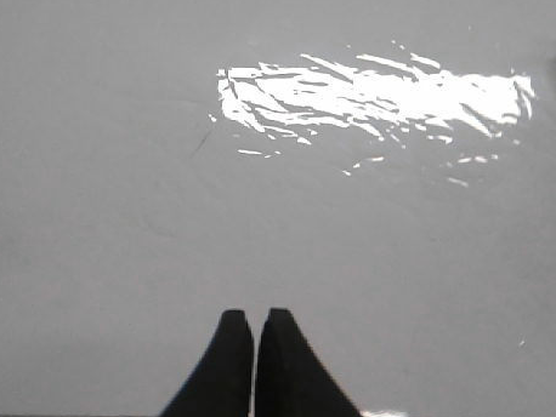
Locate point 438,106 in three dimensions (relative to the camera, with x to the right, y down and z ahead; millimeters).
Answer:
(85, -54, 318)

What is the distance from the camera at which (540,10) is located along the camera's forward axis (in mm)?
347

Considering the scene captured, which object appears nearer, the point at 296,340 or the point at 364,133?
the point at 296,340

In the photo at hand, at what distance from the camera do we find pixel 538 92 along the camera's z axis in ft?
1.081

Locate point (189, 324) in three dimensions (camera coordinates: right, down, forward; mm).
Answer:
(-38, 50, 262)

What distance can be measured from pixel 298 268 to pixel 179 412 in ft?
0.660

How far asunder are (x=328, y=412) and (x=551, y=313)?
24.6 cm

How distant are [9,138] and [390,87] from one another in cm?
19.1

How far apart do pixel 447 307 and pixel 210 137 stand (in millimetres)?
138

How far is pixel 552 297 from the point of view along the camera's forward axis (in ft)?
0.966

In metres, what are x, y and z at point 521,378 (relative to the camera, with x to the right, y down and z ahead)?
(0.110, 0.077, 0.280)

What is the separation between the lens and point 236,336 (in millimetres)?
100

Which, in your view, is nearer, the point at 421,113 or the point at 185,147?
the point at 185,147

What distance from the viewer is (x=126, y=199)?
274 millimetres

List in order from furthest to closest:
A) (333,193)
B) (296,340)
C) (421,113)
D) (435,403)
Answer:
(421,113)
(333,193)
(435,403)
(296,340)

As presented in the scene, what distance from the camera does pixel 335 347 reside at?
0.887 feet

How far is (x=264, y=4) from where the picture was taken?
12.57 inches

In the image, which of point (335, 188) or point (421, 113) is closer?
point (335, 188)

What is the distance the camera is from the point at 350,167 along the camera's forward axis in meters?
0.298

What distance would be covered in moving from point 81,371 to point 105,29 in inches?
6.53

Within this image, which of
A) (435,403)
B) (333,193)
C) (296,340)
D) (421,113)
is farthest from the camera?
(421,113)

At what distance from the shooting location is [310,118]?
0.303 metres

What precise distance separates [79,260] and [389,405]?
149mm
